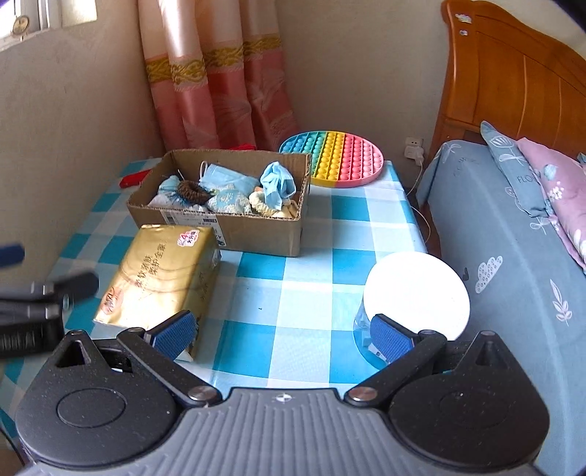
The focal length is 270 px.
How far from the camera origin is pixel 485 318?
0.547 metres

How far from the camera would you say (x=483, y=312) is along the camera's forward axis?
56.0 cm

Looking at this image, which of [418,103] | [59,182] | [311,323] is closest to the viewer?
[311,323]

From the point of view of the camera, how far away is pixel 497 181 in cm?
65.2

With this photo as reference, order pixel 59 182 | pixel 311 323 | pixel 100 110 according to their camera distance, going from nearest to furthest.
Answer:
pixel 311 323 → pixel 59 182 → pixel 100 110

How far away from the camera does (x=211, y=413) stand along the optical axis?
0.049 meters

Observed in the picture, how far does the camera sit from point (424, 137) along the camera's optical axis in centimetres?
104.7

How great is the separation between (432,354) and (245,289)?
248 millimetres

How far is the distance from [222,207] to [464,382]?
1.071 feet

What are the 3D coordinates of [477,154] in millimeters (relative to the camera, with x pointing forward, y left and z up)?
(754, -700, 348)

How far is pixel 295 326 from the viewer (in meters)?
0.270

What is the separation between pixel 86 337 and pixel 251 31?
0.809 metres

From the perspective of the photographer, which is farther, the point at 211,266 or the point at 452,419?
the point at 211,266

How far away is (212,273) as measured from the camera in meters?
0.297

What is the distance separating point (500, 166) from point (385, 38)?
2.125 feet

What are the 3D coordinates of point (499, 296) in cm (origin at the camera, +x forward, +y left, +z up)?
(50.5, -52.7, -11.1)

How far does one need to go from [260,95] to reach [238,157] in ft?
1.508

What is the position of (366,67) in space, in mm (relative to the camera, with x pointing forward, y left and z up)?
(874, -332, 734)

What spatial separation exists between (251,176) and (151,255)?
204 millimetres

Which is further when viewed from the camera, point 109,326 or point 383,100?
point 383,100

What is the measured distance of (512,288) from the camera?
45.8 centimetres

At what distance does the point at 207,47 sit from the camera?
0.472 metres

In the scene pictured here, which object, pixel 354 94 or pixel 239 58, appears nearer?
pixel 239 58
